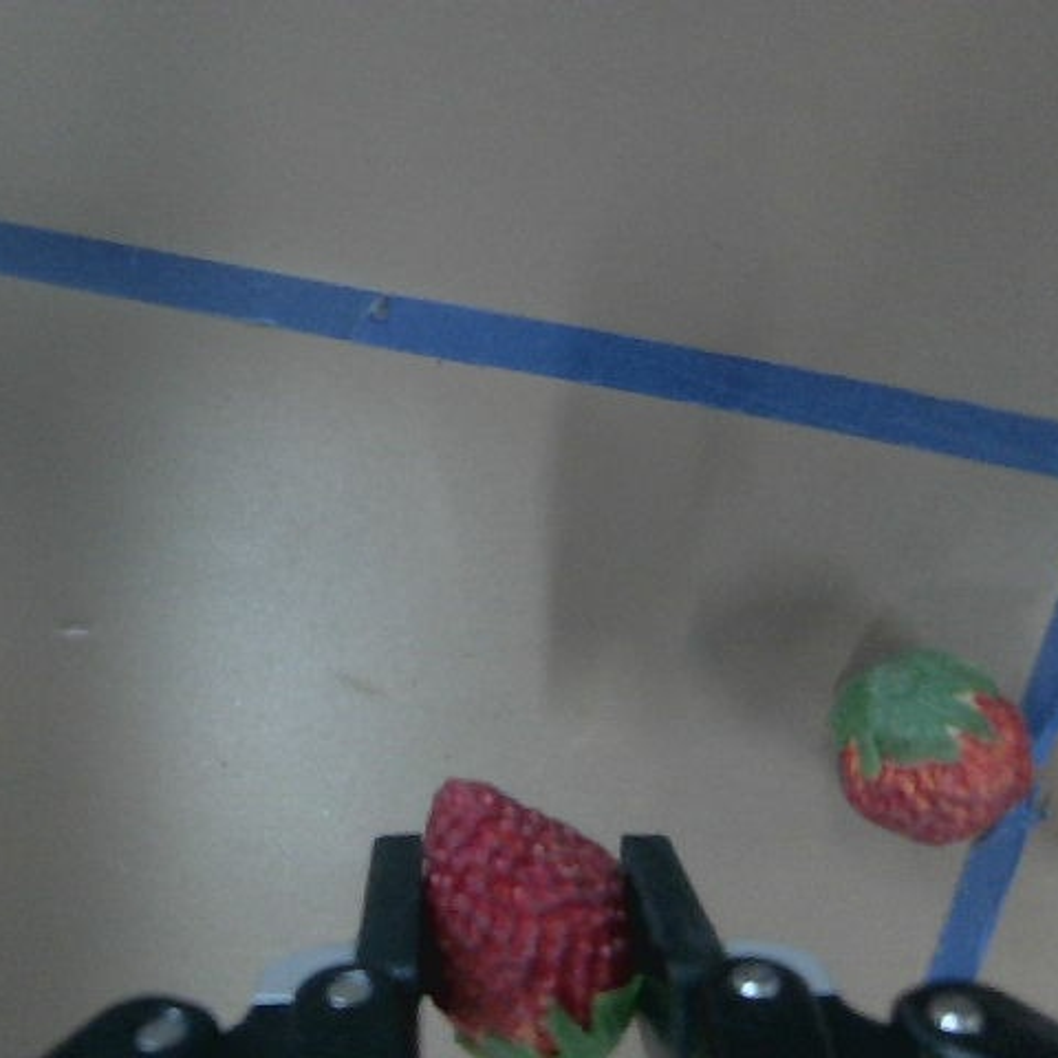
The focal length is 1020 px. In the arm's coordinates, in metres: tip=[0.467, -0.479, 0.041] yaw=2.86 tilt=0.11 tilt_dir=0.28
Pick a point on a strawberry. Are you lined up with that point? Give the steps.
Strawberry: at (933, 748)
Spot straight below the gripper: (527, 787)
Error right in the picture ≈ 0.066 m
Error up in the picture ≈ 0.020 m
Picture right, in the arm's axes = (cos(yaw), sin(yaw)) = (cos(2.86), sin(2.86)) = (-0.961, 0.278)
Picture up, in the arm's axes = (-sin(yaw), cos(yaw)) = (-0.278, -0.961)
Move = error right × picture right + error up × picture up = 0.066 × (-0.961, 0.278) + 0.020 × (-0.278, -0.961) = (-0.069, -0.001) m
Target = tip + move = (0.467, -0.479) + (-0.069, -0.001) = (0.398, -0.480) m
Length of the move = √((-0.069)² + (-0.001)²) = 0.069 m
Lined up (within 0.02 m)? 0.069 ≥ 0.02, so no
